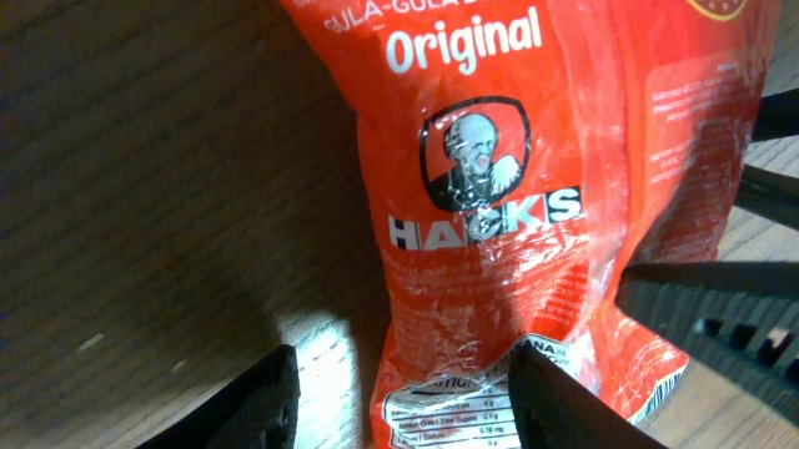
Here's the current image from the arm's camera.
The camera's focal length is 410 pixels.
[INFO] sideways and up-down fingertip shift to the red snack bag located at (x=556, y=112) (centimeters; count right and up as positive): (2.7, 5.9)
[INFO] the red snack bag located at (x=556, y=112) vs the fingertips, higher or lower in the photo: higher
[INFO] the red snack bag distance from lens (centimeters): 6.8
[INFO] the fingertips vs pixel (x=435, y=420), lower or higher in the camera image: higher
